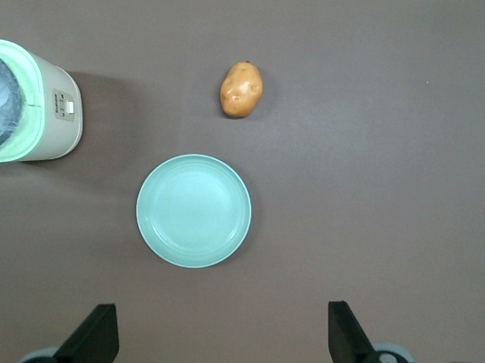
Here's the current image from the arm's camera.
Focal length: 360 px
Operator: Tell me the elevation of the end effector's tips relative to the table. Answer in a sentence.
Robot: The tips are 19.2 inches up.
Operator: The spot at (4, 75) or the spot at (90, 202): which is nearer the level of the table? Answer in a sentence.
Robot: It's the spot at (90, 202).
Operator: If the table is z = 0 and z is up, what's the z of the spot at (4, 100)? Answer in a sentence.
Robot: Its height is 5.9 inches.
